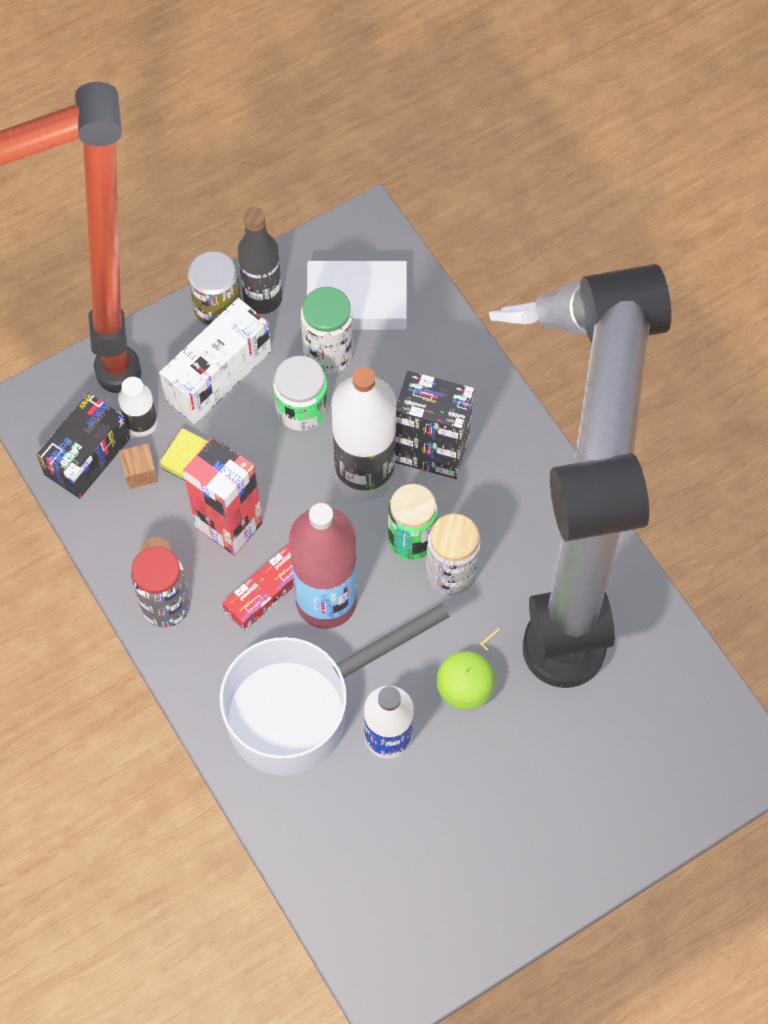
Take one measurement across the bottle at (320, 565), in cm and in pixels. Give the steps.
Physical size ≈ 8.4 cm
Endpoints: (292, 566), (355, 565)
Size in pixels = sqrt((355 - 292)^2 + (566 - 565)^2) = 63 px
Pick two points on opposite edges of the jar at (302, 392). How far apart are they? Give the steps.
Physical size ≈ 7.4 cm
Endpoints: (275, 394), (326, 391)
Size in pixels = sqrt((326 - 275)^2 + (394 - 391)^2) = 51 px
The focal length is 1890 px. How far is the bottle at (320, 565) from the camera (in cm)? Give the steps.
Depth = focal length * physical size / size in pixels = 1890 * 8.4 / 63 = 252.0 cm
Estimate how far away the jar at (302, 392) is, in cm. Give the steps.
Depth = focal length * physical size / size in pixels = 1890 * 7.4 / 51 = 274.2 cm
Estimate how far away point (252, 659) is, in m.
2.608
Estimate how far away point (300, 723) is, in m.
2.626
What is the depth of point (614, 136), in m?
3.828
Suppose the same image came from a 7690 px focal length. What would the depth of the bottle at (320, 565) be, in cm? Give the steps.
Depth = focal length * physical size / size in pixels = 7690 * 8.4 / 63 = 1025.3 cm
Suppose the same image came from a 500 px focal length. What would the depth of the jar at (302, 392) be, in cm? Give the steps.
Depth = focal length * physical size / size in pixels = 500 * 7.4 / 51 = 72.5 cm
